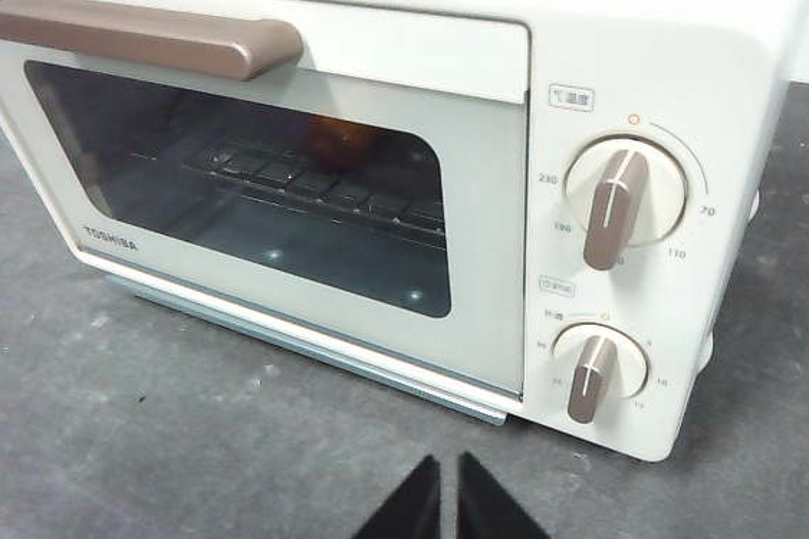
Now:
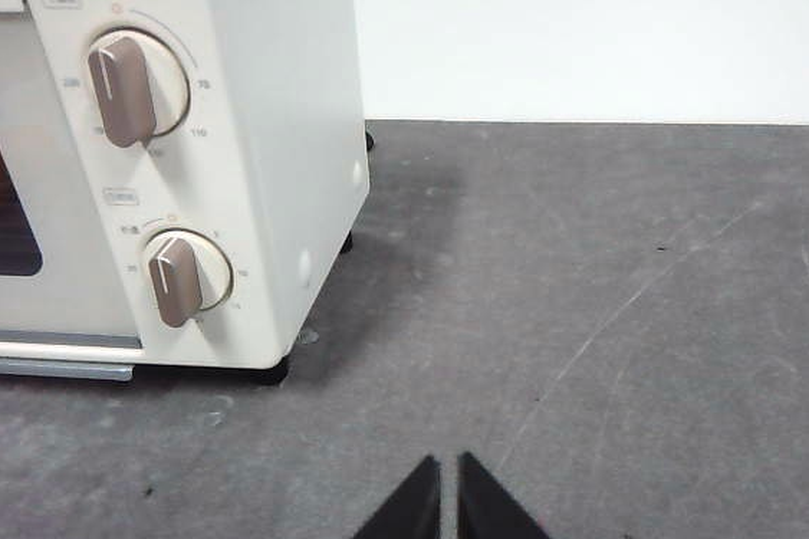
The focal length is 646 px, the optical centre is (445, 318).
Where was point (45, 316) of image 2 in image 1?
[435, 350]
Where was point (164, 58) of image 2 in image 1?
[670, 175]
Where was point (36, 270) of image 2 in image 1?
[442, 315]
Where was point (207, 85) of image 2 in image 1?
[712, 212]
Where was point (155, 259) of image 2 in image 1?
[585, 366]
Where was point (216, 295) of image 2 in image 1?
[624, 392]
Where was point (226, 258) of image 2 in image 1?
[648, 363]
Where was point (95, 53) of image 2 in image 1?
[608, 183]
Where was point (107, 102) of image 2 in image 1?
[600, 229]
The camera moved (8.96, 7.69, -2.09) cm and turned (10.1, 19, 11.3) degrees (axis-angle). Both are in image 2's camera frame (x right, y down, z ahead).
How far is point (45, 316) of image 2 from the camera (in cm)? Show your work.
Same point in image 1: (435, 350)
Lens distortion: small
Without the rotation = (435, 350) rotated by (-10.1, -19, -11.3) degrees = (228, 496)
Shift in x = 228 - 45 = 183 px
Pixels from centre = 228 - 445 = -217 px
Depth = (focal length * move right - pixels from centre * move ahead) / shift = (646 * 8.96 - (-217) * (-2.09)) / 183 = (5788.16 - 453.53) / 183 = 5334.63 / 183 = 29.2 cm
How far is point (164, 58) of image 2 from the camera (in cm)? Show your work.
Same point in image 1: (670, 175)
Lens distortion: small
Without the rotation = (670, 175) rotated by (-10.1, -19, -11.3) degrees = (427, 278)
Shift in x = 427 - 164 = 263 px
Pixels from centre = 427 - 445 = -18 px
Depth = (focal length * move right - pixels from centre * move ahead) / shift = (646 * 8.96 - (-18) * (-2.09)) / 263 = (5788.16 - 37.62) / 263 = 5750.54 / 263 = 21.9 cm
